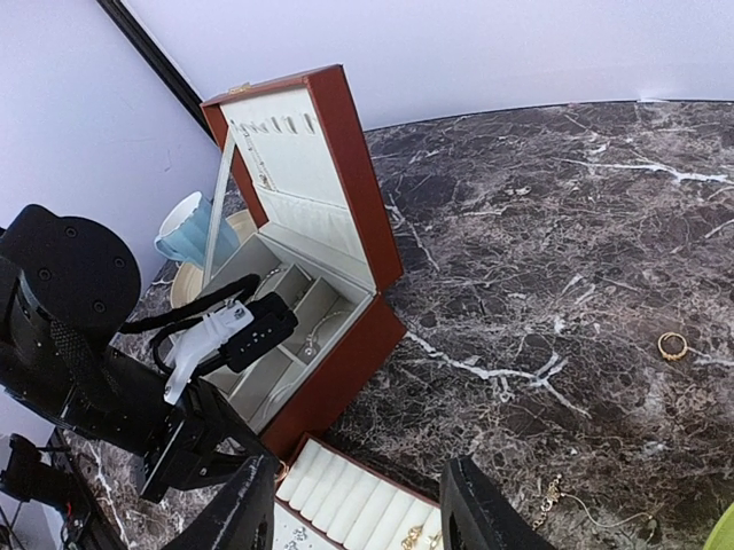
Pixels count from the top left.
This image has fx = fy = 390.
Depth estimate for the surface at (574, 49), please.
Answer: 15.3 inches.
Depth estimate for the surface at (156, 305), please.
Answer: 25.0 inches.
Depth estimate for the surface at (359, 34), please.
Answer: 20.1 inches.
